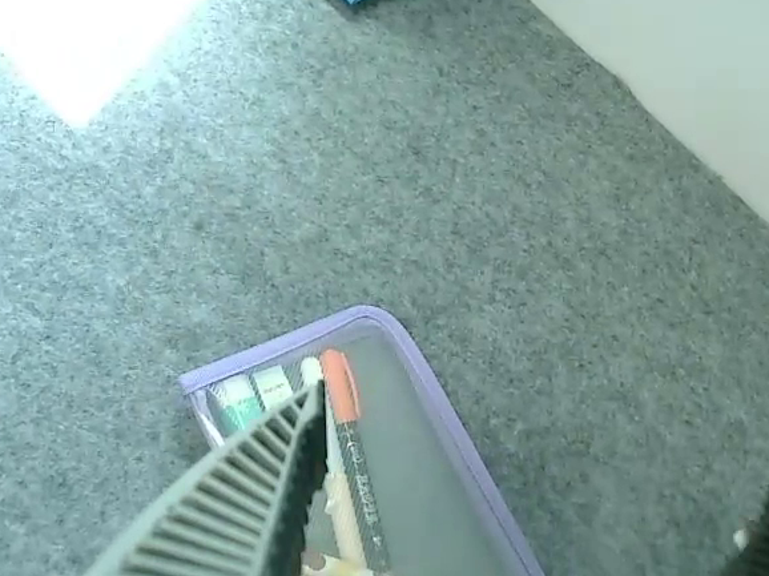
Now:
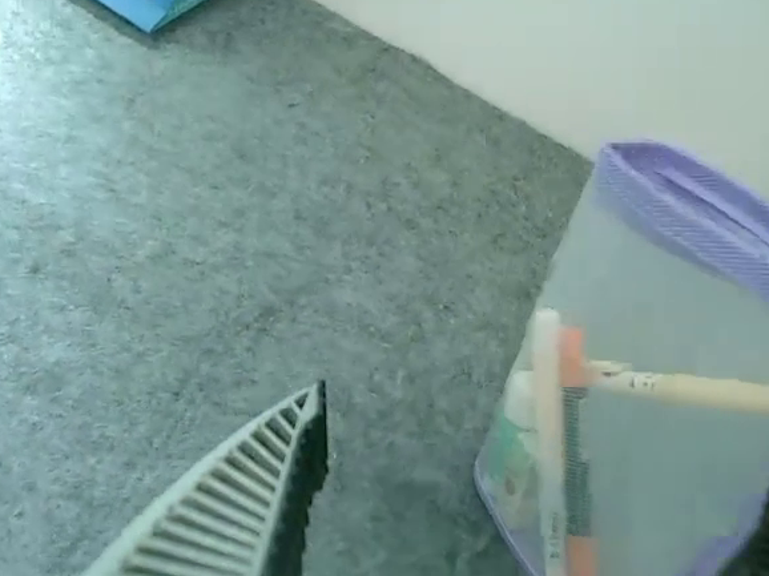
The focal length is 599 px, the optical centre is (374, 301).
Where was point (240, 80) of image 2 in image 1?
[432, 71]
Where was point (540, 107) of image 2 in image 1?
[743, 167]
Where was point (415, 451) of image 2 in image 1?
[514, 510]
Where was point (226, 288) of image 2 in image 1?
[370, 290]
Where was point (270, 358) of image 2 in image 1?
[394, 372]
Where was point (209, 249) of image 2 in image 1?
[361, 244]
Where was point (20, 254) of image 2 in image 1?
[189, 208]
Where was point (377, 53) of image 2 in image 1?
[577, 67]
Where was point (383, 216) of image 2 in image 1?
[541, 250]
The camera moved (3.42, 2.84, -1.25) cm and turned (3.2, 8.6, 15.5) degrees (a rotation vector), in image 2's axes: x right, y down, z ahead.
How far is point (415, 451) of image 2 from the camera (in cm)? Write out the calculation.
Match in image 1: (514, 510)
Lens distortion: small
Corrected for the turn = (514, 510) rotated by (-3.2, -8.6, -15.5) degrees = (479, 508)
Parallax in x = 479 − 415 = 64 px
Pixels from centre = 479 − 374 = 105 px
Depth = (focal length × move right − pixels from centre × move ahead) / parallax = (599 × 3.42 − 105 × (-1.25)) / 64 = (2048.58 − (-131.25)) / 64 = 2179.83 / 64 = 34.1 cm
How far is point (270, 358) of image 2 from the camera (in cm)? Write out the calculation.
Match in image 1: (394, 372)
Lens distortion: small
Corrected for the turn = (394, 372) rotated by (-3.2, -8.6, -15.5) degrees = (328, 410)
Parallax in x = 328 − 270 = 58 px
Pixels from centre = 328 − 374 = -46 px
Depth = (focal length × move right − pixels from centre × move ahead) / parallax = (599 × 3.42 − (-46) × (-1.25)) / 58 = (2048.58 − 57.5) / 58 = 1991.08 / 58 = 34.3 cm
